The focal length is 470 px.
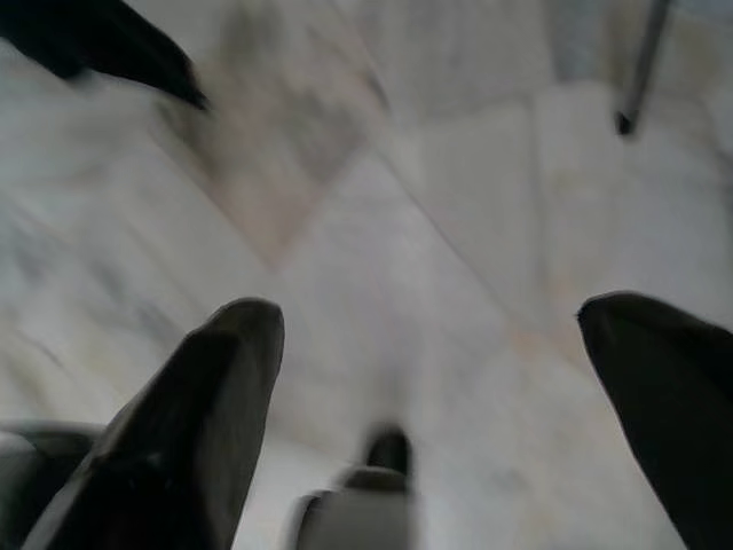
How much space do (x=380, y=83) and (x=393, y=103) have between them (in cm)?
4.0

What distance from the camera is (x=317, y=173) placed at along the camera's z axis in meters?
0.694

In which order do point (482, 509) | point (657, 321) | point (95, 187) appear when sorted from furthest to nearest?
point (95, 187), point (482, 509), point (657, 321)

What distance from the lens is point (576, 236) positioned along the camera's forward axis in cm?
64.4

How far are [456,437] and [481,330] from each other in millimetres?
149

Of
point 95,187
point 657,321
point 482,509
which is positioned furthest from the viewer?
point 95,187

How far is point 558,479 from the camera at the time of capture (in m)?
0.611

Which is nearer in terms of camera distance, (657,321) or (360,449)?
(657,321)

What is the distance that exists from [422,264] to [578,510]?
38.5 cm

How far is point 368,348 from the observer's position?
65.2 cm

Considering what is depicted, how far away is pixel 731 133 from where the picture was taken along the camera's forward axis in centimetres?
68.4

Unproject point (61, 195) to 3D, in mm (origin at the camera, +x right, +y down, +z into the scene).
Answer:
(-555, -136, 834)

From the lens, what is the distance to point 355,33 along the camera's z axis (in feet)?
2.371

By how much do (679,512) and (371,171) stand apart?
25.02 inches

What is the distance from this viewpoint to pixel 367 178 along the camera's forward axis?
2.235 feet

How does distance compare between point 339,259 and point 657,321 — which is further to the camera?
point 339,259

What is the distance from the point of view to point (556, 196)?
0.654 metres

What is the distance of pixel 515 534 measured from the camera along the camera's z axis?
60.9cm

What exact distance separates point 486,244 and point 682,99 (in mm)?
380

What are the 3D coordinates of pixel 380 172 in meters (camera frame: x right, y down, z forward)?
(0.020, -0.144, 0.680)

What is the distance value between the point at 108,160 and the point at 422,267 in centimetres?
60.4

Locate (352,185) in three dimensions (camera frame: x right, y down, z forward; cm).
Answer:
(-2.2, -12.6, 68.3)
